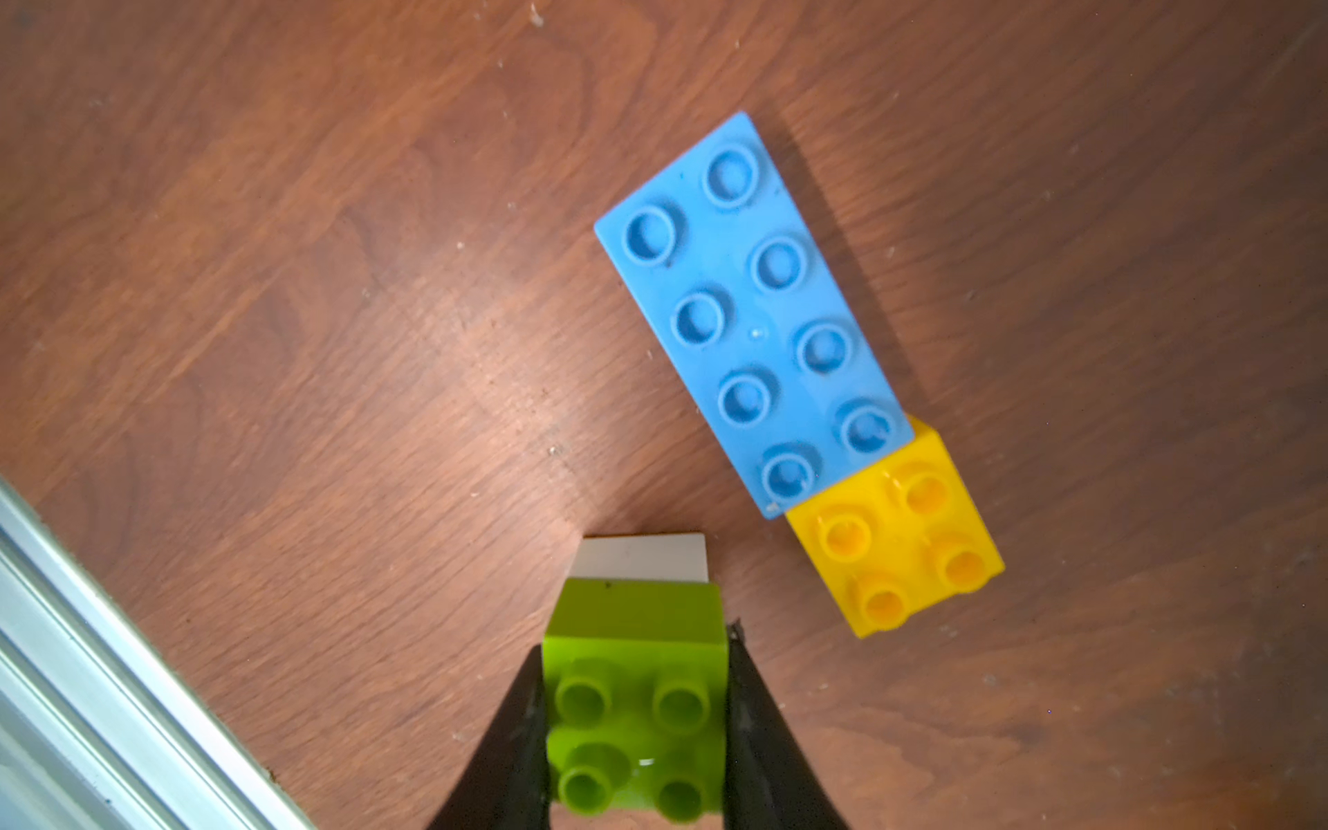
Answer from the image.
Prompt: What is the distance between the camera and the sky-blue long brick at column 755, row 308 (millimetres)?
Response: roughly 82 mm

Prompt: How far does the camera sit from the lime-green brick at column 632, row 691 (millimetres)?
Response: roughly 79 mm

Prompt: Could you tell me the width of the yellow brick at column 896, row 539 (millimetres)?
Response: roughly 31 mm

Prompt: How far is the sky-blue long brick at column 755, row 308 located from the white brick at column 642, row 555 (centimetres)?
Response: roughly 5.6 cm

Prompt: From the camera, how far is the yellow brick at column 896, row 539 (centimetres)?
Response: roughly 8.9 cm

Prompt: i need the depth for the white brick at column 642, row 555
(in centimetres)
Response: roughly 10.5 cm

